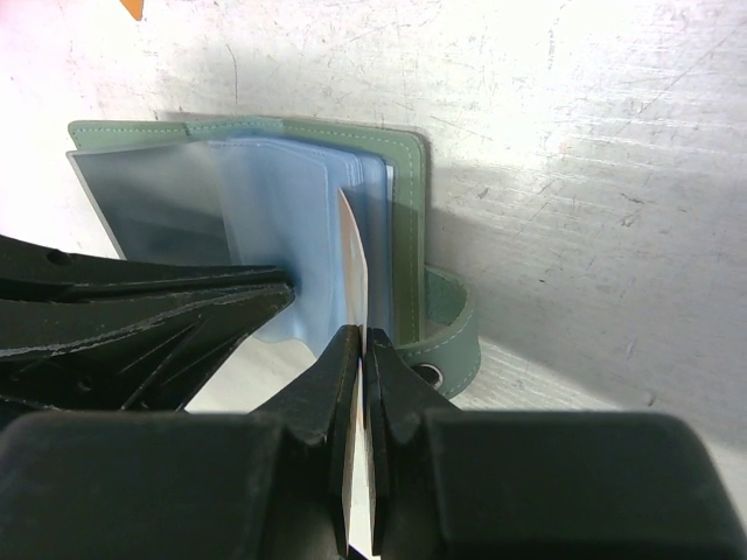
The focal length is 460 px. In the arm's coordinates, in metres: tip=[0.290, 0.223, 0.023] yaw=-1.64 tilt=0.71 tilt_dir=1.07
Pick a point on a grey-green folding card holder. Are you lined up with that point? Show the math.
Grey-green folding card holder: at (428, 294)
Going straight down, the gripper lands at: (397, 307)
Gap right in the image ≈ 0.011 m
Gap up in the image ≈ 0.009 m
Image right, in the arm's axes = (cos(yaw), sin(yaw)) = (cos(-1.64), sin(-1.64)) = (-0.069, -0.998)
Image up, in the arm's axes = (-sin(yaw), cos(yaw)) = (0.998, -0.069)
Move = gap right × image right + gap up × image up = 0.011 × (-0.069, -0.998) + 0.009 × (0.998, -0.069) = (0.008, -0.012) m
New position = tip + move = (0.290, 0.223) + (0.008, -0.012) = (0.298, 0.211) m
Distance to move = √(0.008² + (-0.012)²) = 0.014 m
Lined up (within 0.02 m)? 0.014 < 0.02, so yes
